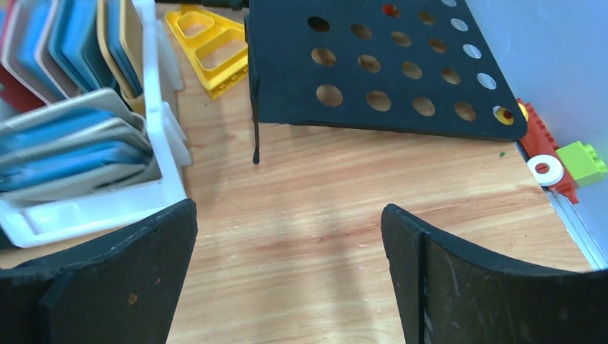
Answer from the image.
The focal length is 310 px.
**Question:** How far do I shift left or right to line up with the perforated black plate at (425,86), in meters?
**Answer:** 0.119 meters to the right.

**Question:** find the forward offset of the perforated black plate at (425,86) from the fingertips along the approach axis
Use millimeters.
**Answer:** 156 millimeters.

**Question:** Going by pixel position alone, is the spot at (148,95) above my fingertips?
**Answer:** Yes.

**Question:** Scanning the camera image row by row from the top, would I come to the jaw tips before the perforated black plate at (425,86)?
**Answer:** No.

